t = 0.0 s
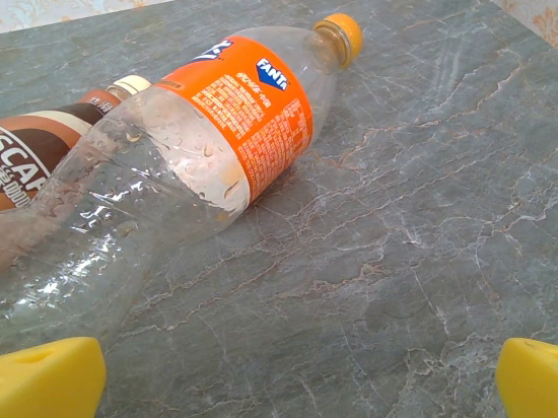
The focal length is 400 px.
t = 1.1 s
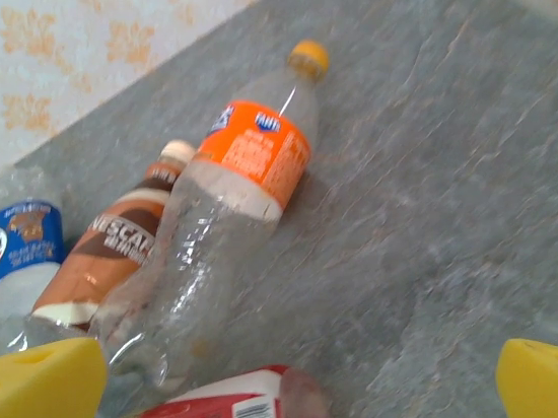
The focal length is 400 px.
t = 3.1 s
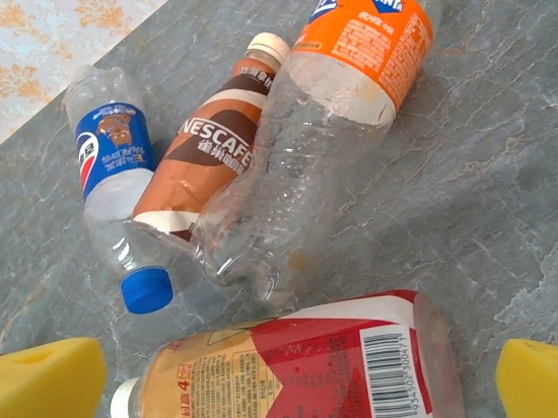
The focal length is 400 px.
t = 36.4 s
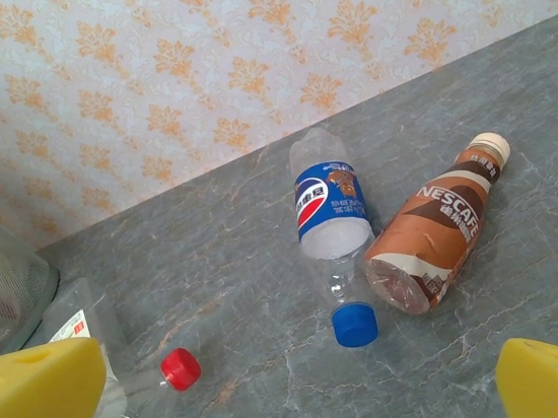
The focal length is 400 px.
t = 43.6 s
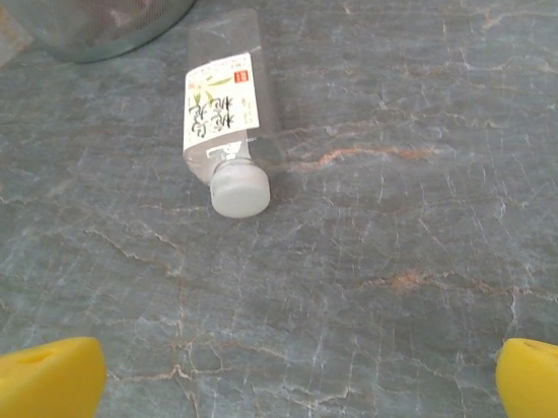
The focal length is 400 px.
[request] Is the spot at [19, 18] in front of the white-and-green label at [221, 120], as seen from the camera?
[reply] No.
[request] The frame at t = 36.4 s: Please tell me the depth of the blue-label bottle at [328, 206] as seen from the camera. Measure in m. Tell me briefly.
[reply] Approximately 0.333 m.
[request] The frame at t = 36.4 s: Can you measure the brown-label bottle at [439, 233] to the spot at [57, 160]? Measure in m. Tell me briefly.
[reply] About 0.598 m.
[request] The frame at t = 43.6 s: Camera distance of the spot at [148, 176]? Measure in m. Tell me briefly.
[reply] Somewhere near 0.340 m.
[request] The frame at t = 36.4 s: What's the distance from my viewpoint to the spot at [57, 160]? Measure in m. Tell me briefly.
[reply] About 0.636 m from the camera.
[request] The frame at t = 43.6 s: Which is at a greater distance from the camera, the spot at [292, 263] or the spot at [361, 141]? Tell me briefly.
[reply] The spot at [361, 141], I'd say.
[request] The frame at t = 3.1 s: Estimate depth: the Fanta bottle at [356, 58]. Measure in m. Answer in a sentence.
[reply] I'd say 0.192 m.
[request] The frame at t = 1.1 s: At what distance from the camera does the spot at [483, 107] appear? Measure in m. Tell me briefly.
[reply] Looks like 0.263 m.
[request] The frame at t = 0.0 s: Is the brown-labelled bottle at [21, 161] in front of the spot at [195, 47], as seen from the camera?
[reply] Yes.
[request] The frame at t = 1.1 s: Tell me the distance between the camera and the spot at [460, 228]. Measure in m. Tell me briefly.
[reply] About 0.229 m from the camera.
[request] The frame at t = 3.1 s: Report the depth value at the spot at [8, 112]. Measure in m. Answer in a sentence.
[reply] It's about 0.510 m away.
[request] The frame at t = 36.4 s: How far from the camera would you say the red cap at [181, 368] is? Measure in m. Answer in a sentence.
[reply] I'd estimate 0.320 m.
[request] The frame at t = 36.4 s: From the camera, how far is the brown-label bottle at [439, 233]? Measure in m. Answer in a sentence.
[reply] I'd say 0.256 m.
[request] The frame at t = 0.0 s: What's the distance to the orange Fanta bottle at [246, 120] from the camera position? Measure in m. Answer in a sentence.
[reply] Its depth is about 0.165 m.
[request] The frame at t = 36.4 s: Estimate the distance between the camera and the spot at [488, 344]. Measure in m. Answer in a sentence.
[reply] The spot at [488, 344] sits about 0.248 m away.
